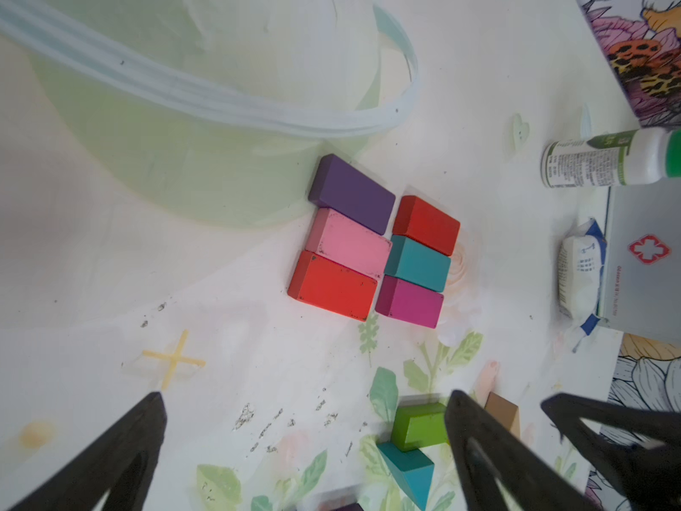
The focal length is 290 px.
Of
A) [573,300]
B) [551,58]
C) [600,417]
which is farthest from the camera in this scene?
[573,300]

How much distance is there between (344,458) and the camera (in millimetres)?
234

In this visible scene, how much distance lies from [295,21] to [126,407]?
22.5 cm

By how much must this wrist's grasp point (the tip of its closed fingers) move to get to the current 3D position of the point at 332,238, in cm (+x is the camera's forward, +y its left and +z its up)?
(9.1, -0.5, 5.9)

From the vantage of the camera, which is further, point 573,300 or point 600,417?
point 573,300

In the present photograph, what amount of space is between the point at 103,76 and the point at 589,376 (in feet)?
2.328

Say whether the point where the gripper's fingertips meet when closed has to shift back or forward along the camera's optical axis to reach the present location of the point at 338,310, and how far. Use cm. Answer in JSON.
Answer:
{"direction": "forward", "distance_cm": 10.1}

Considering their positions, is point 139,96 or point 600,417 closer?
point 139,96

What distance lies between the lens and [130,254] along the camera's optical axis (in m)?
0.132

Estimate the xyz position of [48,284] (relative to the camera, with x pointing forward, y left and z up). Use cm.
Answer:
(11.5, 13.2, -1.2)

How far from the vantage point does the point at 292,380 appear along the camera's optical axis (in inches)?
7.74

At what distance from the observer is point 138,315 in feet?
0.452

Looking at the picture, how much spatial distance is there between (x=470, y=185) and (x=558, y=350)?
30.8cm

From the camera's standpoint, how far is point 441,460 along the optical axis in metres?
0.314

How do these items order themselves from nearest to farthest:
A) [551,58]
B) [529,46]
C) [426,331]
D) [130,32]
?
1. [130,32]
2. [426,331]
3. [529,46]
4. [551,58]

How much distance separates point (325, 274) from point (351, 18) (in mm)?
160

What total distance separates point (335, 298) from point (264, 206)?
7.4 cm

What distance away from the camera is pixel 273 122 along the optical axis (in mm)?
167

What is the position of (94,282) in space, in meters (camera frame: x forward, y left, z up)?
(0.125, 0.119, -0.012)

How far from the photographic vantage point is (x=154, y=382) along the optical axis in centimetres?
14.6

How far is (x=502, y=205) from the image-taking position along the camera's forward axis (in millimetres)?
320

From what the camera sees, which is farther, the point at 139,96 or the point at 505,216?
the point at 505,216

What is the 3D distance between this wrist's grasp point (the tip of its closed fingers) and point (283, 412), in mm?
116

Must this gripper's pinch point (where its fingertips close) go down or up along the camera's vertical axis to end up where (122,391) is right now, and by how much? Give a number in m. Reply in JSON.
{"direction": "down", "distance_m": 0.018}

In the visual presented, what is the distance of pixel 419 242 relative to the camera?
23.7cm

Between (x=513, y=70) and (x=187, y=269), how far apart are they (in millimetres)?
346

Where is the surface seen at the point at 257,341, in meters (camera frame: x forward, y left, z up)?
(0.178, 0.054, -0.051)
